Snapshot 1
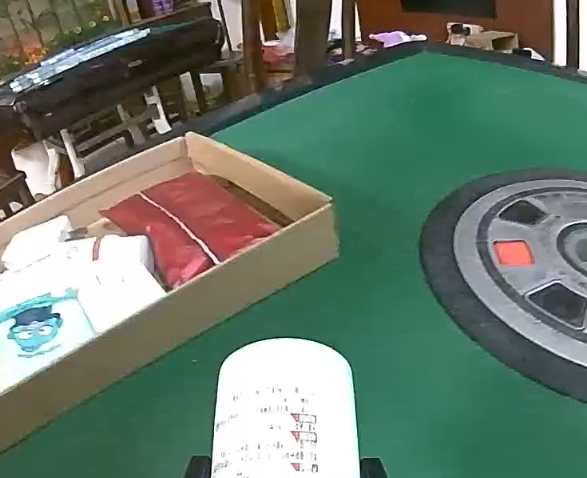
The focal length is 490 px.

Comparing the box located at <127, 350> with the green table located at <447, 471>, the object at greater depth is the box.
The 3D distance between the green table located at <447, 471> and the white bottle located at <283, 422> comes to 0.103 metres.
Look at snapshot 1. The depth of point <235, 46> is 3.108 metres.
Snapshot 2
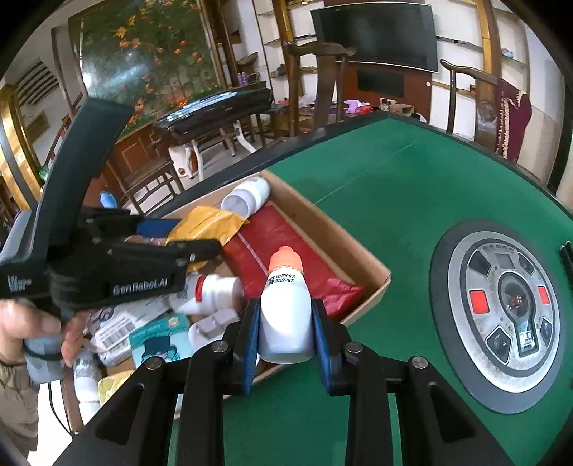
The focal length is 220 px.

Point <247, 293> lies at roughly 0.158 metres from the camera.
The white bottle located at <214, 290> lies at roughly 0.154 metres from the camera.
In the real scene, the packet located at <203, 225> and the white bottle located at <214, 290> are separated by 0.059 metres, point to point.
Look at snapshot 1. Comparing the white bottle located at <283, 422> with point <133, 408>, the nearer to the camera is the white bottle located at <283, 422>.
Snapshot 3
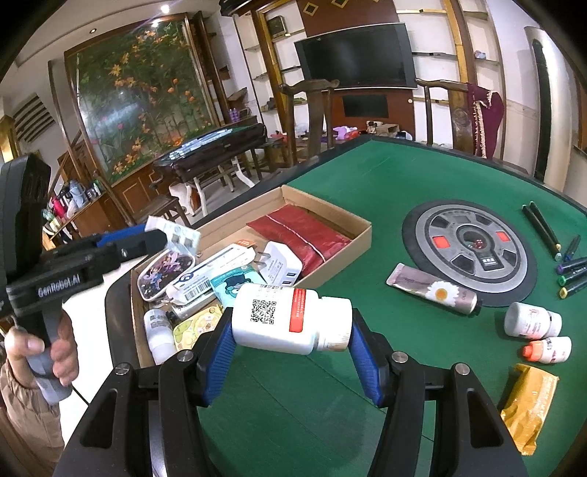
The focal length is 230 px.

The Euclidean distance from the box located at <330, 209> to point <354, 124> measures 2.398 metres.
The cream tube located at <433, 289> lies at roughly 0.197 metres from the camera.
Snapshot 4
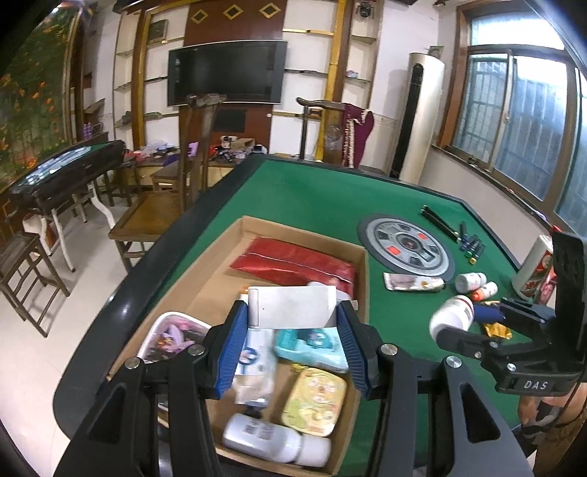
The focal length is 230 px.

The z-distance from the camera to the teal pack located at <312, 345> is 0.199 metres.
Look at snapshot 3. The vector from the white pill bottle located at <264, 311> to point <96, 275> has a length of 0.105 metres.
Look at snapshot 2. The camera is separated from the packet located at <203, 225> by 0.179 metres.
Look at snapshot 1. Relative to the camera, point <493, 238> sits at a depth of 0.283 metres.
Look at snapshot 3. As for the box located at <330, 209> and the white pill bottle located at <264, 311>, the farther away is the box.
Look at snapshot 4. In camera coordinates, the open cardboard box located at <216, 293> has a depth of 0.273 metres.
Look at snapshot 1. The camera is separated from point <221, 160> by 0.371 metres.
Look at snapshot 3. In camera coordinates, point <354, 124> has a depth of 2.151 metres.
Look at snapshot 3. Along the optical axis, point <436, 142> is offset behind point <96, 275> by 1.562 metres.
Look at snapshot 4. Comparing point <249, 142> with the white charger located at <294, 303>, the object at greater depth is point <249, 142>.
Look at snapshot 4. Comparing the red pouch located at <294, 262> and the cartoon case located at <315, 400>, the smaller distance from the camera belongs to the cartoon case.
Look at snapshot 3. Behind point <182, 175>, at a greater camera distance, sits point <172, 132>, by 1.007 metres.
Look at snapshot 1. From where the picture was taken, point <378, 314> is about 0.244 metres away.
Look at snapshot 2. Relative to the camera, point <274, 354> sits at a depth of 0.092 metres.
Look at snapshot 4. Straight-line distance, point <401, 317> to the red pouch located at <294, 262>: 0.169 metres.
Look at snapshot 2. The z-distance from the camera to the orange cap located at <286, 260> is 0.129 metres.
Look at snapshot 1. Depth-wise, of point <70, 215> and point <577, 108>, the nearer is point <70, 215>.
